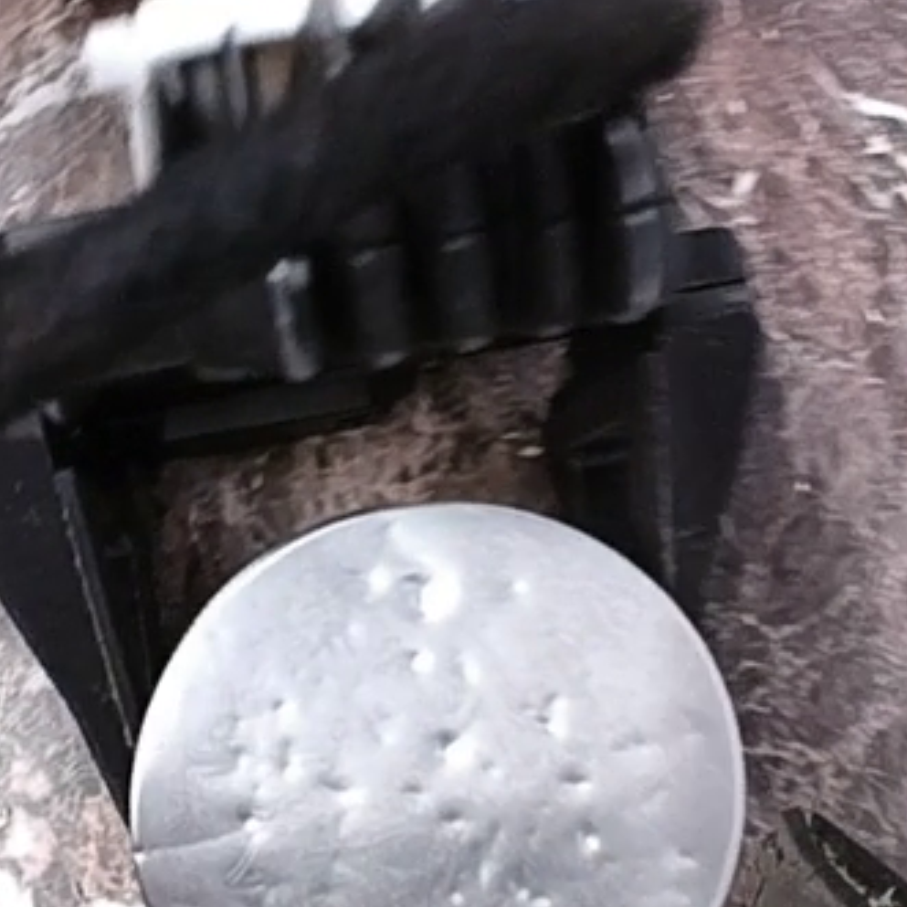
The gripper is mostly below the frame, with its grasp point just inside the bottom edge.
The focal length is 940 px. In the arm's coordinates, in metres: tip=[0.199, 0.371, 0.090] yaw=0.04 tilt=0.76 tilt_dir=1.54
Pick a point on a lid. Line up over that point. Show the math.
Lid: at (426, 798)
Spot straight below the gripper: (354, 855)
Error right in the image ≈ 0.009 m
Error up in the image ≈ 0.008 m
Image right, in the arm's axes = (cos(yaw), sin(yaw)) = (cos(0.04), sin(0.04)) = (0.999, 0.040)
Image up, in the arm's axes = (-sin(yaw), cos(yaw)) = (-0.040, 0.999)
Move = error right × image right + error up × image up = 0.009 × (0.999, 0.040) + 0.008 × (-0.040, 0.999) = (0.009, 0.008) m
Target = tip + move = (0.199, 0.371) + (0.009, 0.008) = (0.208, 0.379) m
Length of the move = √(0.009² + 0.008²) = 0.012 m
Lined up to begin with (within 0.02 m)? 0.012 < 0.02, so yes
